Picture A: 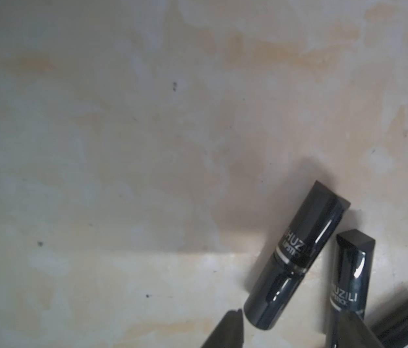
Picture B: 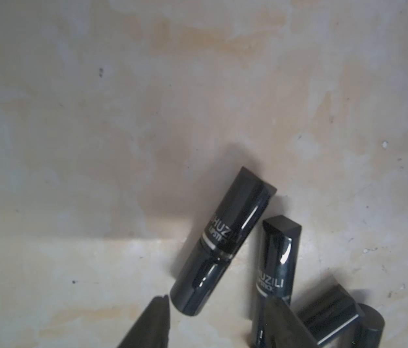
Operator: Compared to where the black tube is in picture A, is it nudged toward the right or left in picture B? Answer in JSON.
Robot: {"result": "left"}
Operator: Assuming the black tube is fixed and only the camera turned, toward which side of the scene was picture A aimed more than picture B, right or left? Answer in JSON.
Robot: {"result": "left"}
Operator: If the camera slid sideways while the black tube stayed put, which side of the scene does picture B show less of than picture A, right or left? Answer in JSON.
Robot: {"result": "left"}
